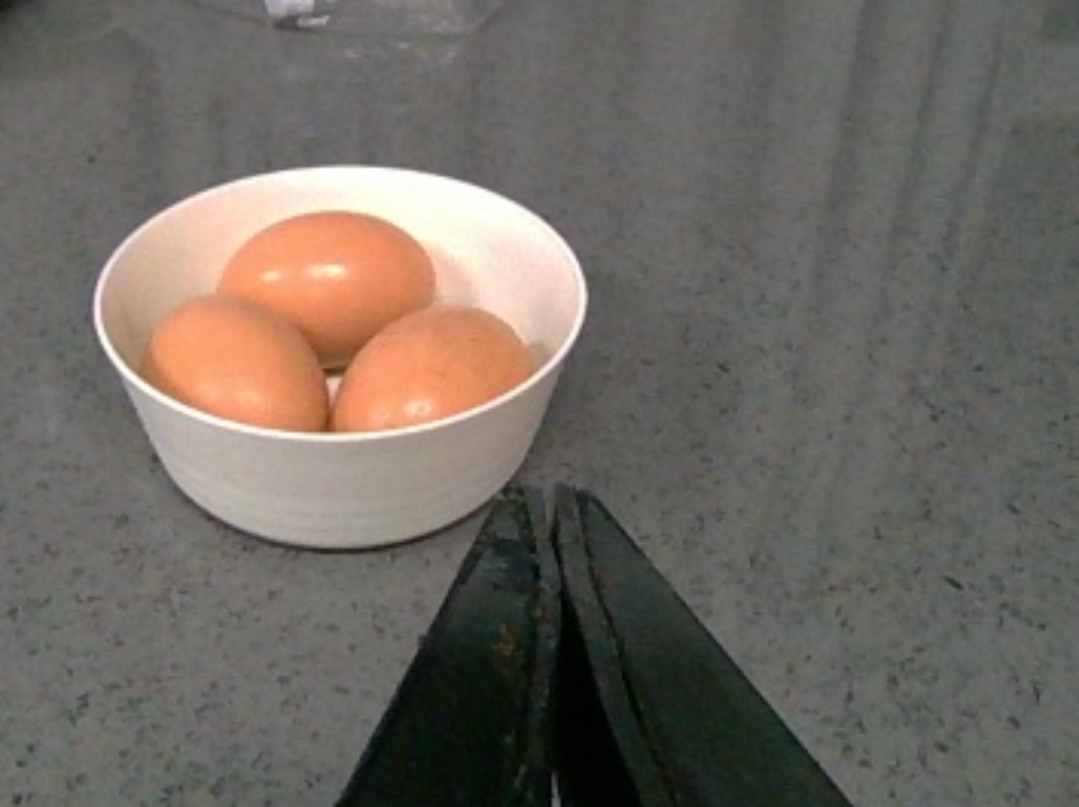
At what distance from the camera does the brown egg located at x=440, y=360 appear in mm? Leave out the unit. 278
What size is the brown egg located at x=440, y=360 along its longest edge in mm? Leave out the unit. 45
Could you tell me the width of the white bowl in mm? Leave out the unit. 109
What's the depth to the white bowl in mm? Leave out the unit. 266
